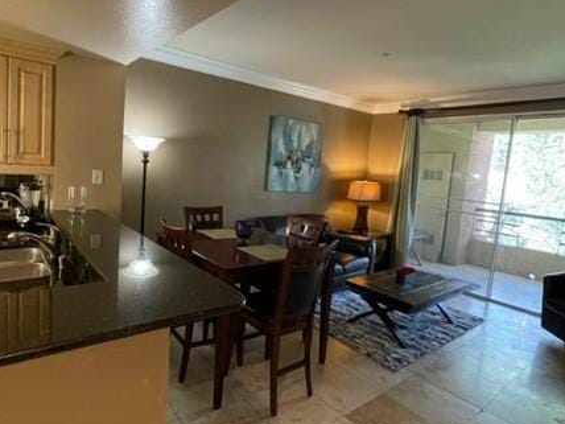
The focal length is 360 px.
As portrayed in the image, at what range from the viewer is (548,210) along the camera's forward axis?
4.79 metres

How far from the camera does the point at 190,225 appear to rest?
3.24m

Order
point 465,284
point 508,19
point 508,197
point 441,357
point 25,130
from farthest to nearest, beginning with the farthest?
point 508,197, point 465,284, point 441,357, point 508,19, point 25,130

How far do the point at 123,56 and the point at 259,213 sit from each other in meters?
2.60

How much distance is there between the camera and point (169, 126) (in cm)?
354

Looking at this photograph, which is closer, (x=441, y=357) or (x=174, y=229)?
(x=174, y=229)

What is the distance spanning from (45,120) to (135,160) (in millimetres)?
1063

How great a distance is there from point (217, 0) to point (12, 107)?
1.64 m

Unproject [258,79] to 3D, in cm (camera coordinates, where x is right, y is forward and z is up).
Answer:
(-32, 423, 159)

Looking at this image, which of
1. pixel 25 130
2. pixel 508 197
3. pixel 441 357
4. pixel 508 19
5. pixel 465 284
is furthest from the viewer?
pixel 508 197

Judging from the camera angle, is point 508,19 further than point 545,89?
No

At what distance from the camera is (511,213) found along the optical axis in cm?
495

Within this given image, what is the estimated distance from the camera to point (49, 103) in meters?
2.30

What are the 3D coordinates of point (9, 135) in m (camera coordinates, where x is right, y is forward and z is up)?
(-1.83, 2.14, 0.51)

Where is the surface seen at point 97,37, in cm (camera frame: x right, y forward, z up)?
(-114, 201, 107)

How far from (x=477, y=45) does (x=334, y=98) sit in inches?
88.0

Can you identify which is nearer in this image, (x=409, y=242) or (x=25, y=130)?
(x=25, y=130)

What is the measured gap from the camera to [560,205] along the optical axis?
4694 millimetres

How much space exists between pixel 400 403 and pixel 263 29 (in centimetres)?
287

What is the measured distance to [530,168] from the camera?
15.7ft

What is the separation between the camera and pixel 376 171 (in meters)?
5.89

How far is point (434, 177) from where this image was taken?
559 centimetres

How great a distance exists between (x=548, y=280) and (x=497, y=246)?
4.07ft
